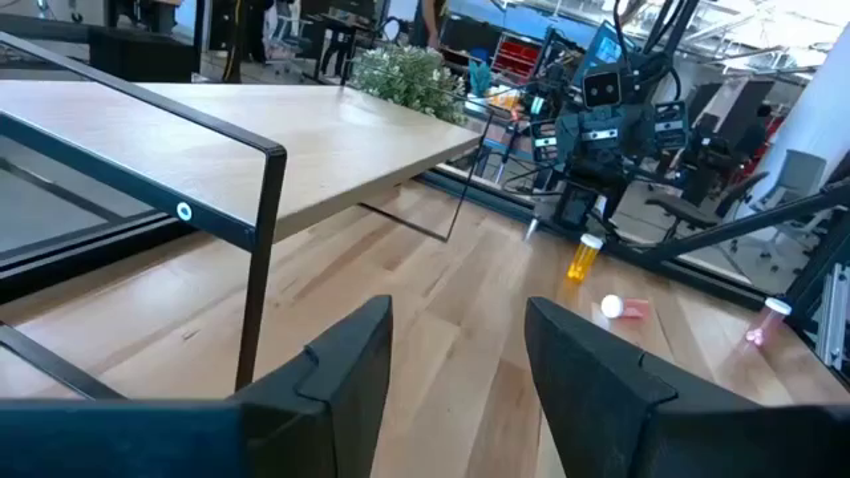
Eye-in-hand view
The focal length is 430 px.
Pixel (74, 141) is 151 mm above the tabletop.
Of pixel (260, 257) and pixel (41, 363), pixel (260, 257) is higher.
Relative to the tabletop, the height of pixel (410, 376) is 0 mm.
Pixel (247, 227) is 149 mm above the tabletop.
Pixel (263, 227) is 152 mm above the tabletop.
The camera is 230 mm above the tabletop.
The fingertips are 172 mm off the tabletop.
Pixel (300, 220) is 145 mm above the tabletop.
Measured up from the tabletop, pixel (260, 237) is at 148 mm.
